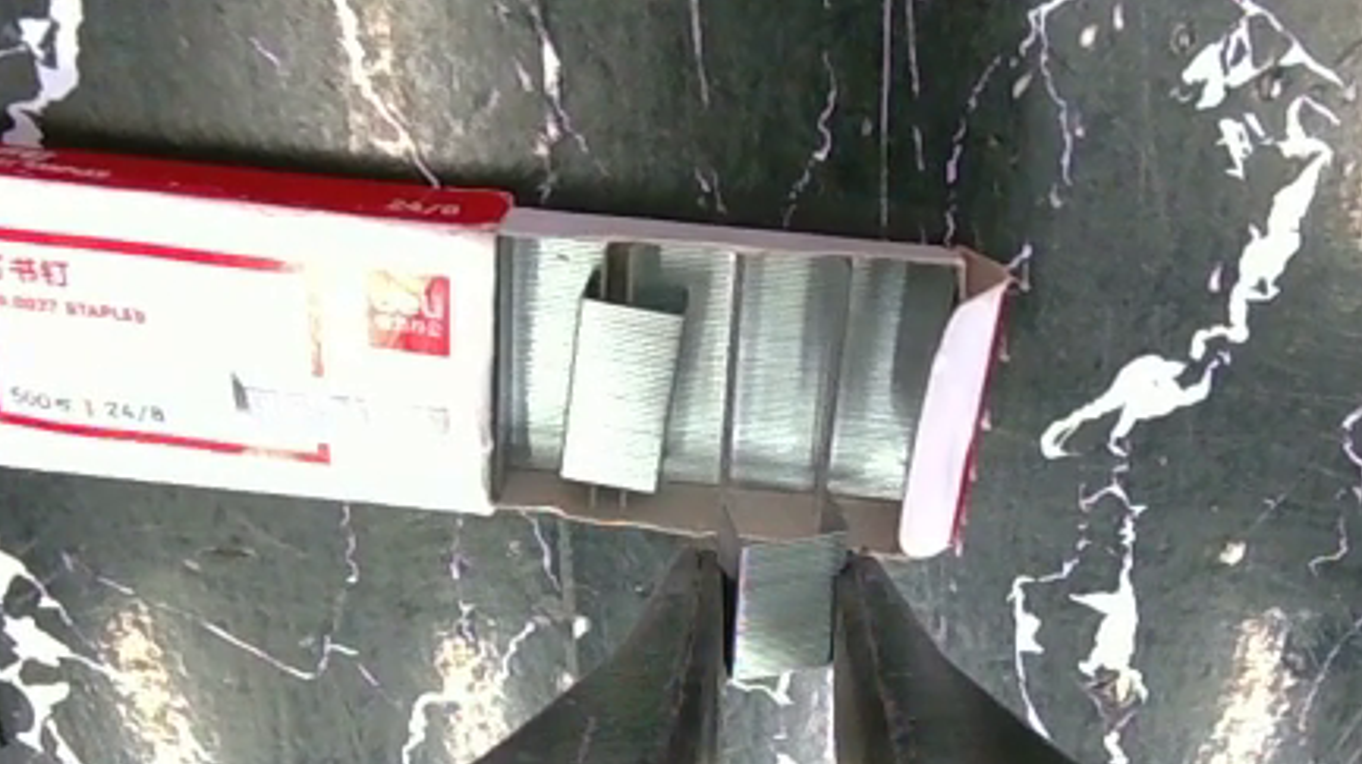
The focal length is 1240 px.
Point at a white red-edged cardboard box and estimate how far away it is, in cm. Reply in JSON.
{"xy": [149, 322], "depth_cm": 14.3}
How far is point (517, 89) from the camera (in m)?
0.141
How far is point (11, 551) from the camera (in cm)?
17.4
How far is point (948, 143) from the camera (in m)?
0.143
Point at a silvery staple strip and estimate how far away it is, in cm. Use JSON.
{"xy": [548, 275], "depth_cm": 14.3}
